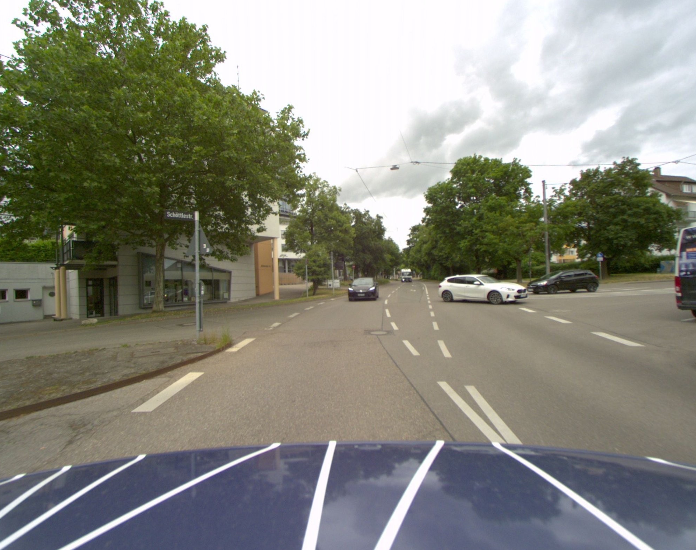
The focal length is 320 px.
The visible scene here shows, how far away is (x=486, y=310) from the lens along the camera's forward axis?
1564 cm

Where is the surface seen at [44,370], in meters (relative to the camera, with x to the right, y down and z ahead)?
(-5.62, 1.77, 5.57)

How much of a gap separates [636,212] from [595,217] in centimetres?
293

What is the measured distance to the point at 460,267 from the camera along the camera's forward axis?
58350mm

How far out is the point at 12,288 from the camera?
63.9 feet

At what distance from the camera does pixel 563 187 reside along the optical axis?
30.1 metres

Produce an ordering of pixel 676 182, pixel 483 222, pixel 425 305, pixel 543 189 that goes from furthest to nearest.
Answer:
pixel 676 182 → pixel 483 222 → pixel 543 189 → pixel 425 305

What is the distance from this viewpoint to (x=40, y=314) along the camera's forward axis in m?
20.4

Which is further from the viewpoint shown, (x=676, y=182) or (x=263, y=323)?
(x=676, y=182)

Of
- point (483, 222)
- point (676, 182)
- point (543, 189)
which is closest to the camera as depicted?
point (543, 189)

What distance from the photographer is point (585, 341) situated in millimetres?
8285

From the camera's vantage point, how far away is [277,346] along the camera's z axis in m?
7.69

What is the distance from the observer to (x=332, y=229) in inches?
1198

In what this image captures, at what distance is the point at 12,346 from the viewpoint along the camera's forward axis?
901cm

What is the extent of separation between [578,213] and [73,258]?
40.2 meters

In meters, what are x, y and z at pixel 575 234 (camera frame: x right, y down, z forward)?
(24.43, -4.32, 35.65)

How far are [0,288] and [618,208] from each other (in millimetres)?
48756

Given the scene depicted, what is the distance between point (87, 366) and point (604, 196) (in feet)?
141

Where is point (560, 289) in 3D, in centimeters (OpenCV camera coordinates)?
(1299, 94, 2022)

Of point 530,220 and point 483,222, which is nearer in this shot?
point 530,220

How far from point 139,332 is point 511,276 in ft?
209

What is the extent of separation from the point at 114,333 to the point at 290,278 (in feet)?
161

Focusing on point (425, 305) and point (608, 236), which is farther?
point (608, 236)
